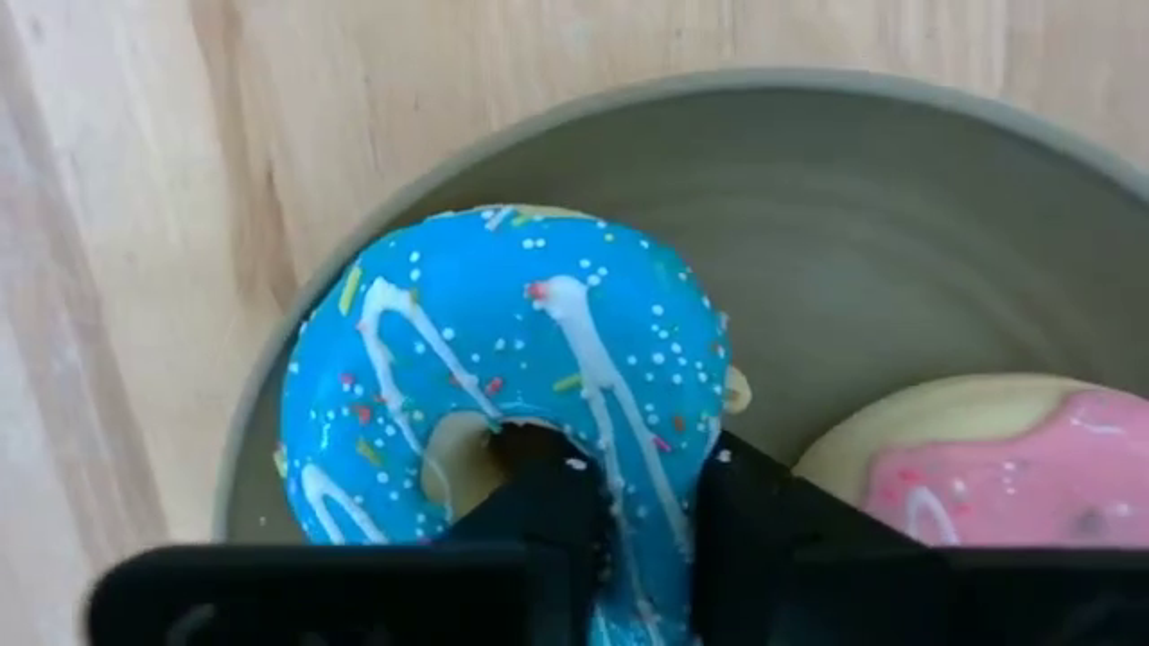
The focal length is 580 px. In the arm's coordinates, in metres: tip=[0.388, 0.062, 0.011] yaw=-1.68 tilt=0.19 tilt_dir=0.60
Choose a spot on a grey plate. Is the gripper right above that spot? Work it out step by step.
Grey plate: pixel (862, 216)
Going straight down, the gripper lands at: (633, 423)
Offset right in the picture: about 0.040 m
Offset up in the picture: about 0.039 m
Picture right, in the arm's axes = (cos(yaw), sin(yaw)) = (cos(-1.68), sin(-1.68)) = (-0.109, -0.994)
Picture up, in the arm's axes = (-sin(yaw), cos(yaw)) = (0.994, -0.109)
Move = offset right * picture right + offset up * picture up = 0.040 * (-0.109, -0.994) + 0.039 * (0.994, -0.109) = (0.034, -0.044) m
New position = tip + move = (0.388, 0.062) + (0.034, -0.044) = (0.422, 0.018) m
Length of the move = sqrt(0.034^2 + (-0.044)^2) = 0.056 m
Lined up (within 0.02 m)? 0.056 >= 0.02, so no
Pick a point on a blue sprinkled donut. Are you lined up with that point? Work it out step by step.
Blue sprinkled donut: pixel (512, 395)
Going straight down, the gripper lands at: (633, 423)
Offset right in the picture: about -0.017 m
Offset up in the picture: about 0.014 m
Picture right, in the arm's axes = (cos(yaw), sin(yaw)) = (cos(-1.68), sin(-1.68)) = (-0.109, -0.994)
Picture up, in the arm's axes = (-sin(yaw), cos(yaw)) = (0.994, -0.109)
Move = offset right * picture right + offset up * picture up = -0.017 * (-0.109, -0.994) + 0.014 * (0.994, -0.109) = (0.016, 0.015) m
New position = tip + move = (0.388, 0.062) + (0.016, 0.015) = (0.404, 0.077) m
Length of the move = sqrt(0.016^2 + 0.015^2) = 0.022 m
Lined up (within 0.02 m)? 0.022 >= 0.02, so no
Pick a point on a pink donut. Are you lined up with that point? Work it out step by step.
Pink donut: pixel (1006, 476)
Going straight down, the gripper lands at: (633, 423)
Offset right in the picture: about 0.057 m
Offset up in the picture: about -0.001 m
Picture right, in the arm's axes = (cos(yaw), sin(yaw)) = (cos(-1.68), sin(-1.68)) = (-0.109, -0.994)
Picture up, in the arm's axes = (-sin(yaw), cos(yaw)) = (0.994, -0.109)
Move = offset right * picture right + offset up * picture up = 0.057 * (-0.109, -0.994) + (-0.001) * (0.994, -0.109) = (-0.007, -0.057) m
New position = tip + move = (0.388, 0.062) + (-0.007, -0.057) = (0.381, 0.005) m
Length of the move = sqrt((-0.007)^2 + (-0.057)^2) = 0.057 m
Lined up (within 0.02 m)? 0.057 >= 0.02, so no
